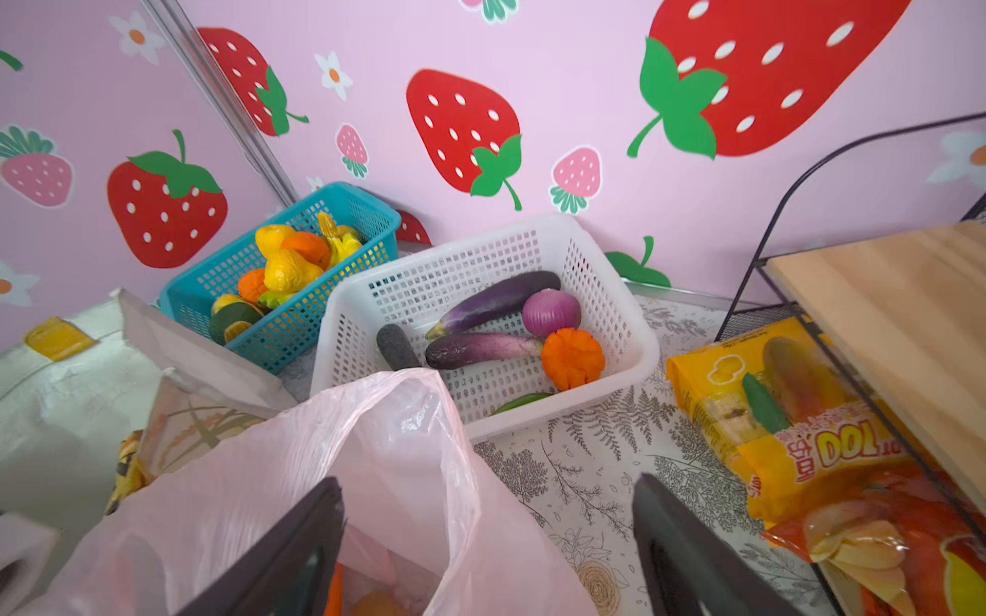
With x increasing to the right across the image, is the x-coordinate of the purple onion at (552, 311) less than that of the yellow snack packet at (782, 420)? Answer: yes
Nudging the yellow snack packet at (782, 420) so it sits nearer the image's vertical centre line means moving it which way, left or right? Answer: left
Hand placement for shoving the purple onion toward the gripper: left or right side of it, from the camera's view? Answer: right
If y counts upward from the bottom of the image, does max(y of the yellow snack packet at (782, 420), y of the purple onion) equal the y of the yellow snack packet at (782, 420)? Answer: no
